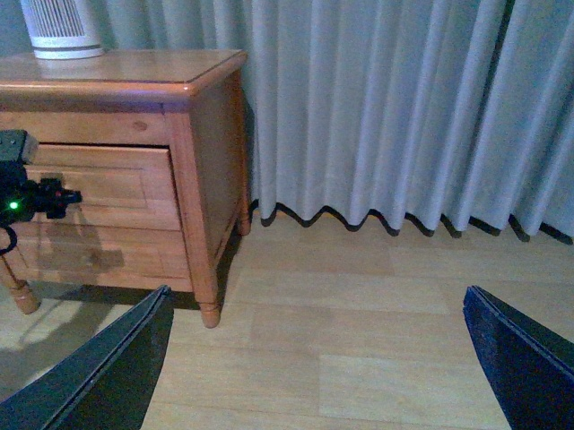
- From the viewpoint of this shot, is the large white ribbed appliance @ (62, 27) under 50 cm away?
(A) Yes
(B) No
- B
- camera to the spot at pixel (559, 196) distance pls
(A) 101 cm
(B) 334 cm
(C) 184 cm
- A
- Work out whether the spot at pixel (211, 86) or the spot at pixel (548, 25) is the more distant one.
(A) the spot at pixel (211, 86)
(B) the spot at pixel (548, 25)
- B
